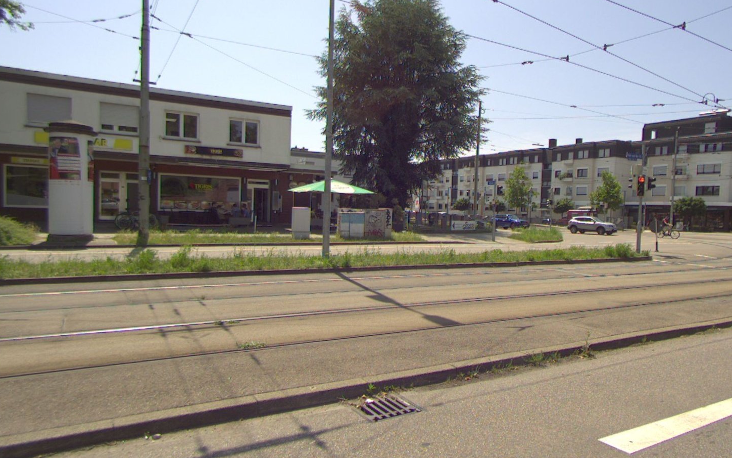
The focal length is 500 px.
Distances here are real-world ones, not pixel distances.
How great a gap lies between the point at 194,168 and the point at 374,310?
24.0 metres

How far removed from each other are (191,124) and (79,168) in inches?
591

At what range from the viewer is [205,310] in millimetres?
6976

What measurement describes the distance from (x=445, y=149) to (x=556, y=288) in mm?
31967

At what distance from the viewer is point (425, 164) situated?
43.7 meters

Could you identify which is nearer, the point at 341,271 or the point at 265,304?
the point at 265,304

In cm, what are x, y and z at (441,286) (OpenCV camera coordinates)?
(145, 107, 949)

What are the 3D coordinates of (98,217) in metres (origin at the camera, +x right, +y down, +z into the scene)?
(-13.96, -0.56, 26.52)

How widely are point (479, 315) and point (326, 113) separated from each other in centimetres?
710

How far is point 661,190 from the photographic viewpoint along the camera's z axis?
69167 millimetres

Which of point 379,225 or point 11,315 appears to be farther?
point 379,225

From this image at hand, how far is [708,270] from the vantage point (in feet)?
45.3

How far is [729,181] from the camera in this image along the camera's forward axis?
63.1 meters

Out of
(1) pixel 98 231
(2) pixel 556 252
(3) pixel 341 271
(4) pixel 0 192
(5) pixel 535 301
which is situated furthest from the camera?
(4) pixel 0 192

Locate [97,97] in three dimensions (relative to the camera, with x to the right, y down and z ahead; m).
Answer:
(-12.97, -6.09, 24.57)

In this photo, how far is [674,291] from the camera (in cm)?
979

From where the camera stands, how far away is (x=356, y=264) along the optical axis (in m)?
12.0

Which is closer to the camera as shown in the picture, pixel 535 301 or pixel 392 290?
pixel 535 301

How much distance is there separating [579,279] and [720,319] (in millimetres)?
3718

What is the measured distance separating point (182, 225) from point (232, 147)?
5.28 metres

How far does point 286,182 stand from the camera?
32600 mm

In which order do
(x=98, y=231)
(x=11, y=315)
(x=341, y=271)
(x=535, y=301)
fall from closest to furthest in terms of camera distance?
(x=11, y=315)
(x=535, y=301)
(x=341, y=271)
(x=98, y=231)

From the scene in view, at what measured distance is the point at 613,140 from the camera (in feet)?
239
